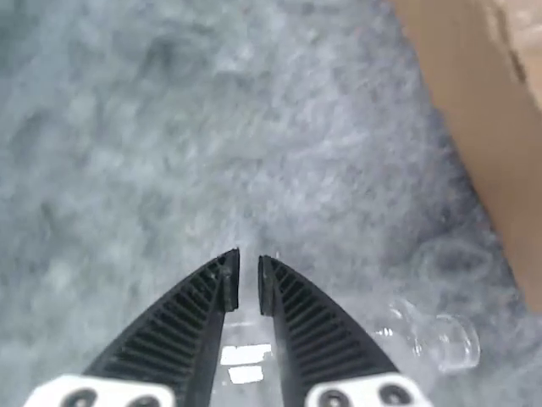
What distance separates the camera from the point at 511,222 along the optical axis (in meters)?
0.13

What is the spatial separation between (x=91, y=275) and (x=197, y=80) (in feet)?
0.26

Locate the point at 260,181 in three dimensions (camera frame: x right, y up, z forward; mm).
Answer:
(-7, 8, 133)

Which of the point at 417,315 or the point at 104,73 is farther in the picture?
the point at 417,315

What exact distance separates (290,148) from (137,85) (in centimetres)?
5.4

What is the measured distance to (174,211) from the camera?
134 mm

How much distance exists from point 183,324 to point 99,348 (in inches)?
2.88

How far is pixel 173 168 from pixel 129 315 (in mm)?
59

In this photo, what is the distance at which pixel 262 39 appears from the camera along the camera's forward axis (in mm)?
122

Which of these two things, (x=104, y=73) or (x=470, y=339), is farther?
(x=470, y=339)

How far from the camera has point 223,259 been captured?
0.427ft

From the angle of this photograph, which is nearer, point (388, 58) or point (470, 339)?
point (388, 58)

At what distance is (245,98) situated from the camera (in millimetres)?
126

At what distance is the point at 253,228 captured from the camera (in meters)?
0.14

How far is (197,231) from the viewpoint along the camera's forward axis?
136 millimetres

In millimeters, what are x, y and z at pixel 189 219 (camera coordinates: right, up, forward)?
(-32, -5, 135)

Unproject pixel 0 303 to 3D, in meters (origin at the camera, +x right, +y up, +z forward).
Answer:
(-0.103, -0.037, 0.141)

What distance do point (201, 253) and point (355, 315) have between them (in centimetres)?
6.4

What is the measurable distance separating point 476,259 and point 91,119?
0.15m

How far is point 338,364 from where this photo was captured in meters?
0.09

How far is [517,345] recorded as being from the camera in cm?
15.6
